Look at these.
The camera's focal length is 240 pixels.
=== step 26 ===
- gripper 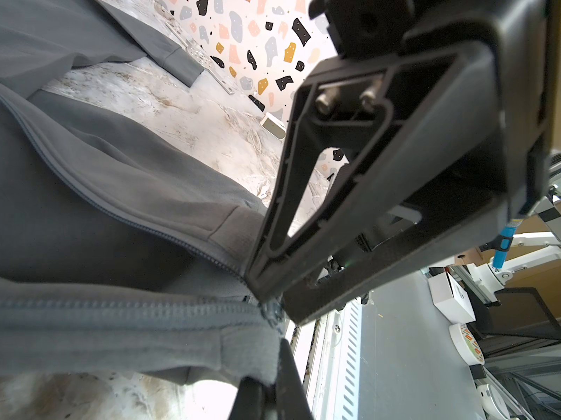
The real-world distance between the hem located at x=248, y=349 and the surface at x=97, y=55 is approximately 43 cm.
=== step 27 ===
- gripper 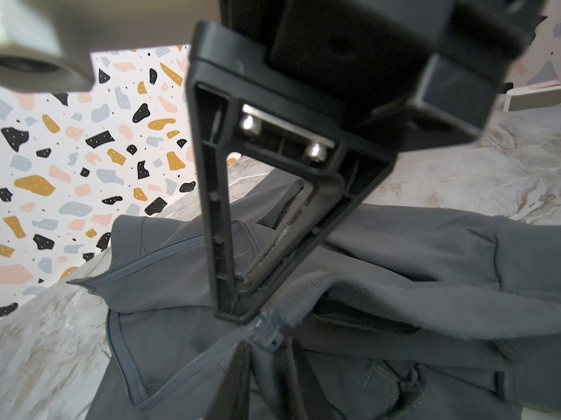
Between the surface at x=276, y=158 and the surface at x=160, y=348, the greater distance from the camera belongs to the surface at x=160, y=348.
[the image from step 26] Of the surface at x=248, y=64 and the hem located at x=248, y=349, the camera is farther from the surface at x=248, y=64.
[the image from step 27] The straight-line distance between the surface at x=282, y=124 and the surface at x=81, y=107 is 64 cm.
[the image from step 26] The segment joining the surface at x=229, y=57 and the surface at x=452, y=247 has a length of 72 cm.
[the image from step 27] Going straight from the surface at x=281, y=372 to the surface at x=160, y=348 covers 28 cm.
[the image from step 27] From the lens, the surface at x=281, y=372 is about 7 cm away.
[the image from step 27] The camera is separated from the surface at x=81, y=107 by 49 cm.
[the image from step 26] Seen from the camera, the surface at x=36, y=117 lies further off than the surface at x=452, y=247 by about 6 cm.
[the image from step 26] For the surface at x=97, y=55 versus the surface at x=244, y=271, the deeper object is the surface at x=97, y=55.
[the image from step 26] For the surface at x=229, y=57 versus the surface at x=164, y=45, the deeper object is the surface at x=229, y=57.
